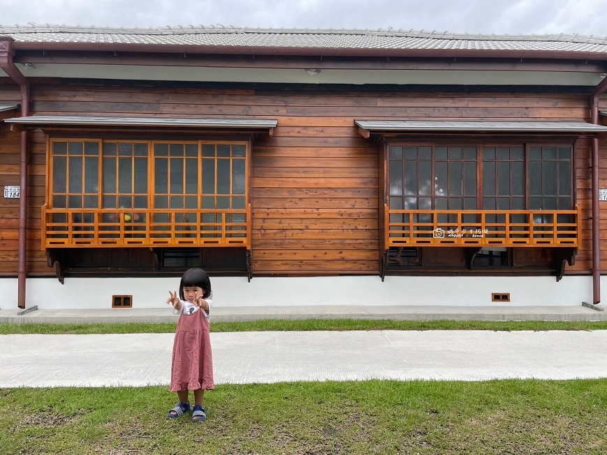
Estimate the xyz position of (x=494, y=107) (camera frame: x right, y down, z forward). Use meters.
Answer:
(4.04, -2.53, 7.89)

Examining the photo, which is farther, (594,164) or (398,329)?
(594,164)

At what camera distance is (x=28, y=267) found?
732 cm

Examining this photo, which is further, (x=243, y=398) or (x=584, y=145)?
(x=584, y=145)

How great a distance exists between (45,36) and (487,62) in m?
9.67

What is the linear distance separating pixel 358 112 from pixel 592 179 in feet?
16.3

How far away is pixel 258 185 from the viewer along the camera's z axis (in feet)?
25.1

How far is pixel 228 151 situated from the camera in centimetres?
724

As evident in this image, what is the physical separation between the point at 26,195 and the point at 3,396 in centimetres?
488

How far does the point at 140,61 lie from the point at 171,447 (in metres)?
6.75

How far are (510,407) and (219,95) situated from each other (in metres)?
7.11

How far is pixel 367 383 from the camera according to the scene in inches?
151

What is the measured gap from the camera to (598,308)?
7.28m

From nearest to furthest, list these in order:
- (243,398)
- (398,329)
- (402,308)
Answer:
(243,398) < (398,329) < (402,308)

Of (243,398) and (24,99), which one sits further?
(24,99)

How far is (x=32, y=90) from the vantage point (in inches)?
292

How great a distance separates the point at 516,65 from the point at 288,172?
4894 mm

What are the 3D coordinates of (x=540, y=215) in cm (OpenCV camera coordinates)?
(468, -23, 736)

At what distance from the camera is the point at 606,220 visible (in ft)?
25.5

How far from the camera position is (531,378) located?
4045 millimetres

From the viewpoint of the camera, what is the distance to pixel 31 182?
7.33 metres

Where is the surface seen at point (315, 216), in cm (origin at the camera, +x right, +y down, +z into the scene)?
(25, -22, 771)

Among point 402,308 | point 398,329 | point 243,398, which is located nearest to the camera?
point 243,398
